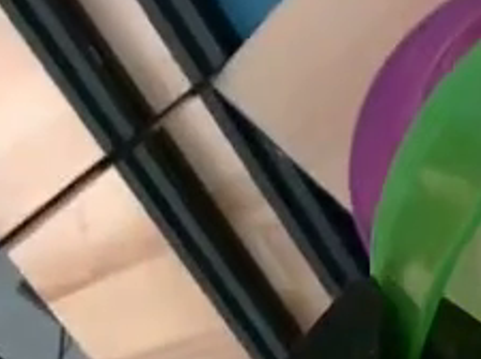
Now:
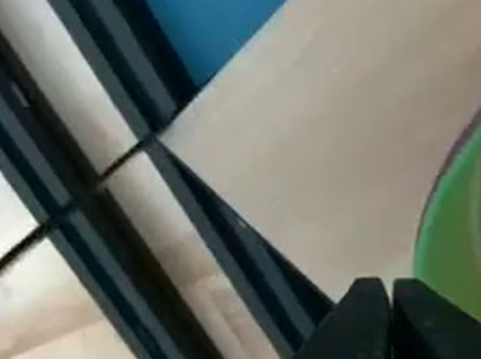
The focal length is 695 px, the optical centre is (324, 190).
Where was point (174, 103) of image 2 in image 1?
[222, 53]
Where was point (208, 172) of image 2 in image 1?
[250, 110]
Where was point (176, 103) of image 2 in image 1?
[224, 54]
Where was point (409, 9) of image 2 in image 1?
out of view
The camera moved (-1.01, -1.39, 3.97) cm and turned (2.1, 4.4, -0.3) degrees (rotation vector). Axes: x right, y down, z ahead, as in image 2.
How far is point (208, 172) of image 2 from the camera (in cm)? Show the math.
In image 1: (250, 110)
Lens distortion: small
With the camera's turn undone = (250, 110) rotated by (-2.1, -4.4, 0.3) degrees = (196, 134)
Shift in y = 134 − 172 = -38 px
Pixels from centre = 134 − 190 = -56 px
Depth = (focal length × move down − pixels from centre × move ahead) / shift = (695 × (-1.39) − (-56) × 3.97) / (-38) = (-966.05 − (-222.32)) / (-38) = -743.73 / (-38) = 19.6 cm
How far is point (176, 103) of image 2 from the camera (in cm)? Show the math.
In image 1: (224, 54)
Lens distortion: small
With the camera's turn undone = (224, 54) rotated by (-2.1, -4.4, 0.3) degrees = (170, 78)
Shift in y = 78 − 103 = -25 px
Pixels from centre = 78 − 190 = -112 px
Depth = (focal length × move down − pixels from centre × move ahead) / shift = (695 × (-1.39) − (-112) × 3.97) / (-25) = (-966.05 − (-444.64)) / (-25) = -521.41 / (-25) = 20.9 cm
